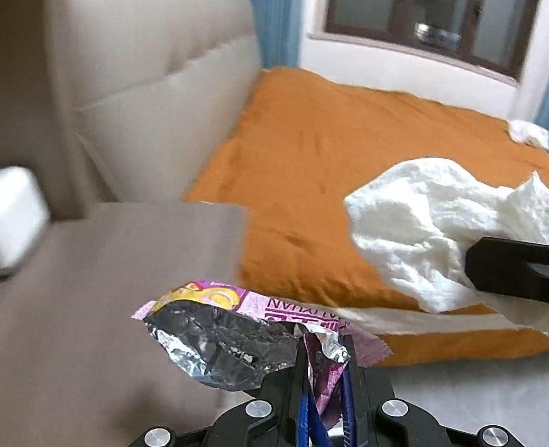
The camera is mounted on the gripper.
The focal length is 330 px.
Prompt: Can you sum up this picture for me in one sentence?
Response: A robotic gripper holds a crumpled, shiny wrapper in a bedroom, with an orange-covered bed behind it.

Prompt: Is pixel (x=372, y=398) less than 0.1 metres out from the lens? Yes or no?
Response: Yes.

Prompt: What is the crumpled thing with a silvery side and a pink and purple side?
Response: It looks like an empty foil snack wrapper.

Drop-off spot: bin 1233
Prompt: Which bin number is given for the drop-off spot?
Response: Bin 1233

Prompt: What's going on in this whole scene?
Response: A black gripper in the foreground is pinching a crumpled wrapper, while a piece of crumpled white material shows at the right beside another dark part. Behind them is a bed with an orange cover and a padded, light-coloured headboard. A grey-brown surface with a white object on it stands at the left.

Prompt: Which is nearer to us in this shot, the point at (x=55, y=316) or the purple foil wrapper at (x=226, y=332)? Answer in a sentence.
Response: The purple foil wrapper is in front.

